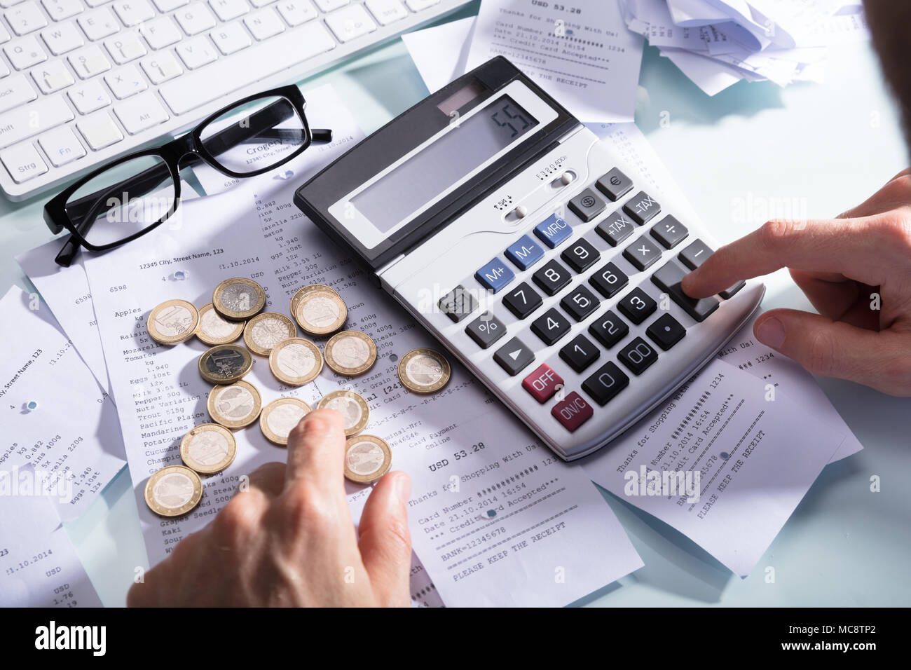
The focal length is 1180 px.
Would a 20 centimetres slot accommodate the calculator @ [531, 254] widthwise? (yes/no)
Yes

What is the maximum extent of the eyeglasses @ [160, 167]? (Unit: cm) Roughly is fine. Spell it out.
Thirteen centimetres

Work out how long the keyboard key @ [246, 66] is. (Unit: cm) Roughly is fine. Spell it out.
Eight centimetres

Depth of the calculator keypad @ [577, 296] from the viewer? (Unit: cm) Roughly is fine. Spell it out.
Forty-nine centimetres

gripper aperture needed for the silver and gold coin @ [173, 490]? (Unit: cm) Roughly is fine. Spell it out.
Two centimetres

